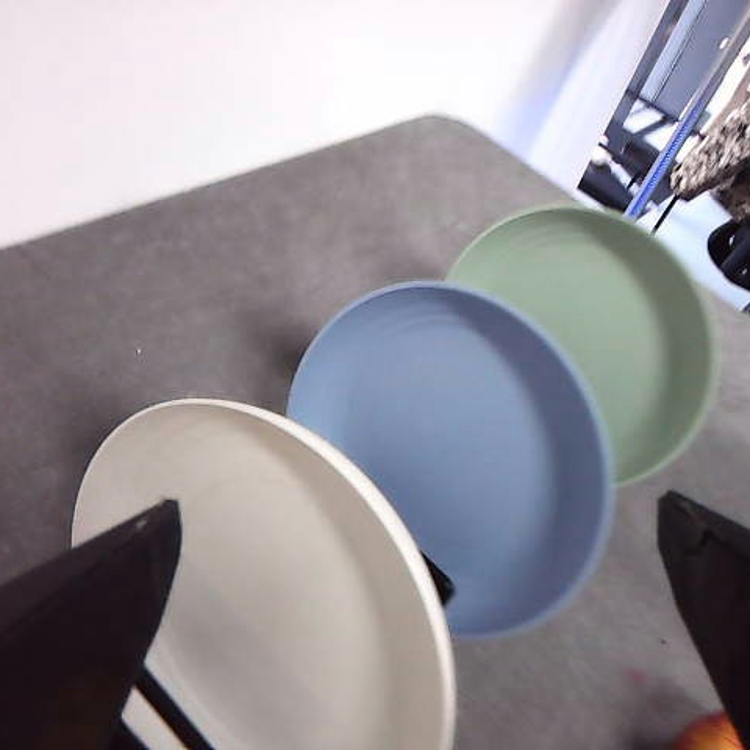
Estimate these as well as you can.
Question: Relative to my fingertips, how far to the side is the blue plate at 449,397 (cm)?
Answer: 1.6 centimeters to the right

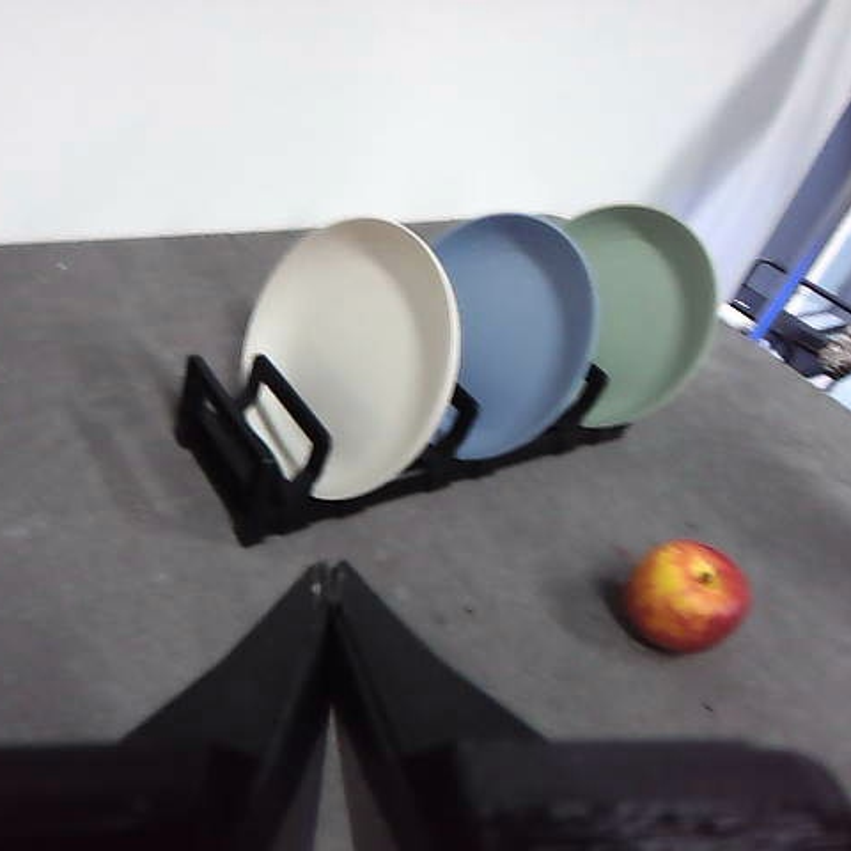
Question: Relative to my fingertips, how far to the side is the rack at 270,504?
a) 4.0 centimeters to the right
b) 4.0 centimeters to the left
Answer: b

